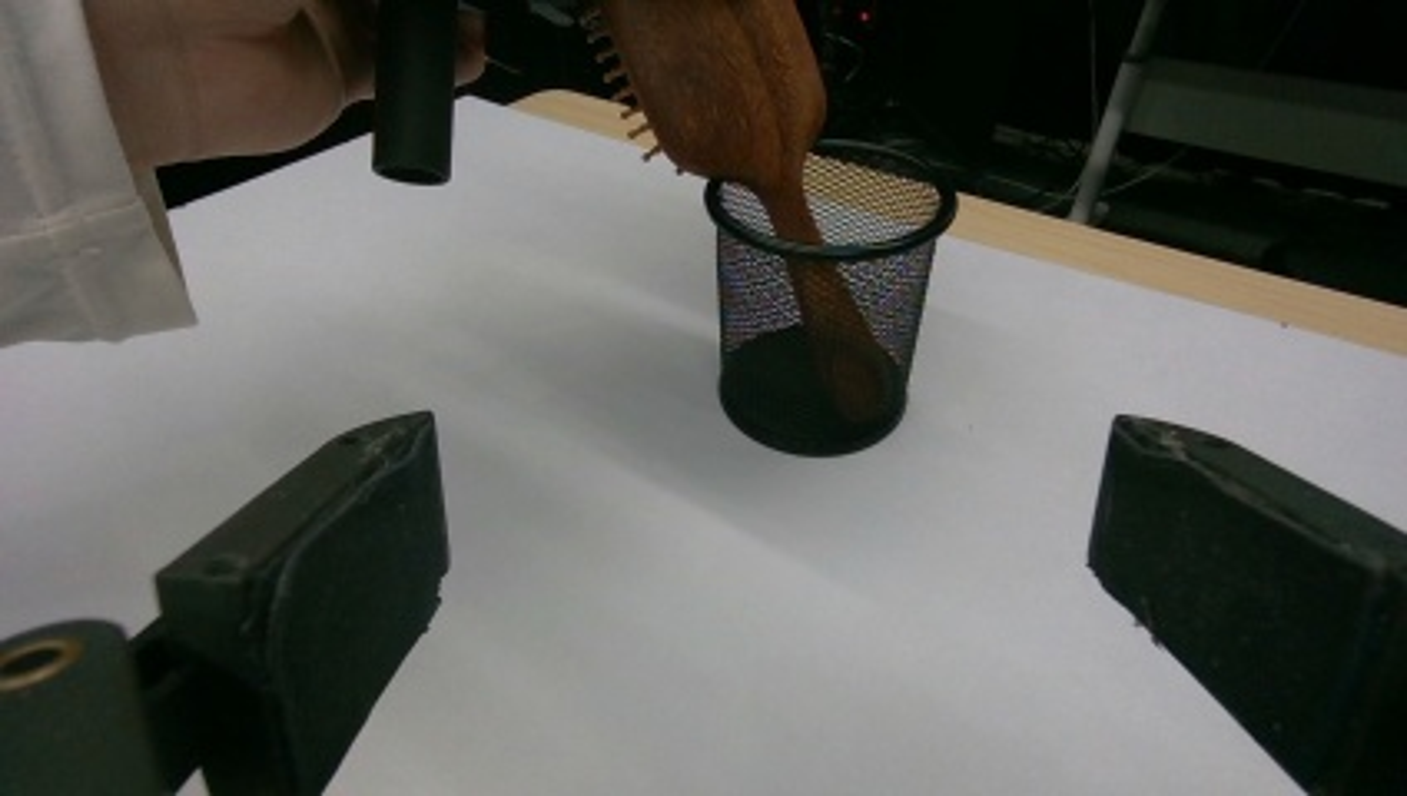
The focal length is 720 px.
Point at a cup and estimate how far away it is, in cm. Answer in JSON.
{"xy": [817, 300], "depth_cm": 24.4}
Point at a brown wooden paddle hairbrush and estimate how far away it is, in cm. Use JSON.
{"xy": [715, 58], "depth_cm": 25.1}
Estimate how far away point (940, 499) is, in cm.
27.7
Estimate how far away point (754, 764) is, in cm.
20.7
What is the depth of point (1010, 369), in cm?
33.1
